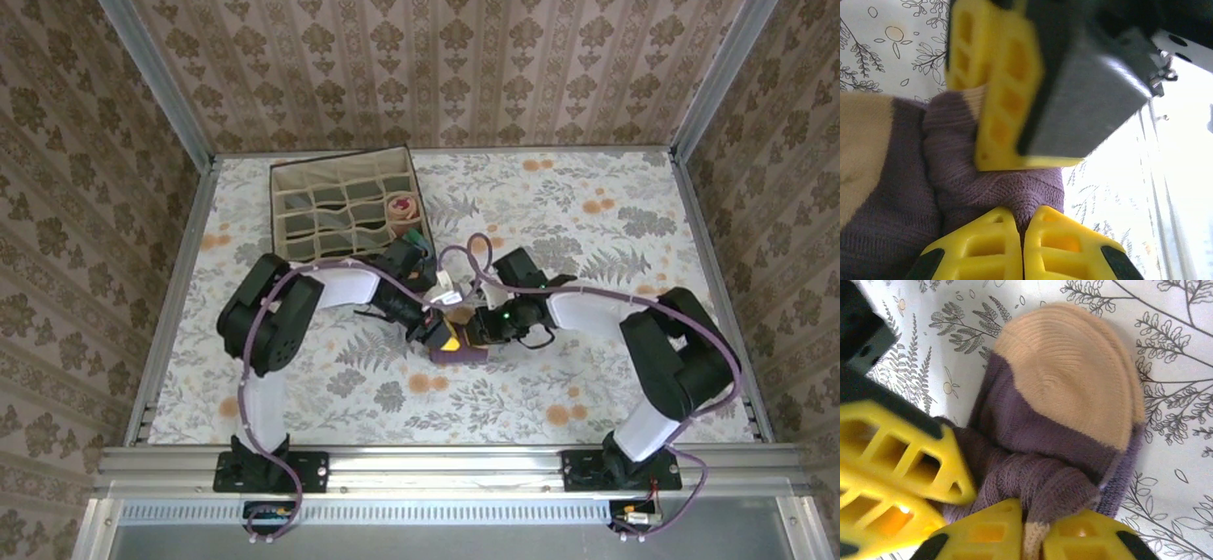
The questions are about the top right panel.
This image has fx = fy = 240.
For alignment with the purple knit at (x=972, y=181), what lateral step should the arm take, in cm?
1.8 to the left
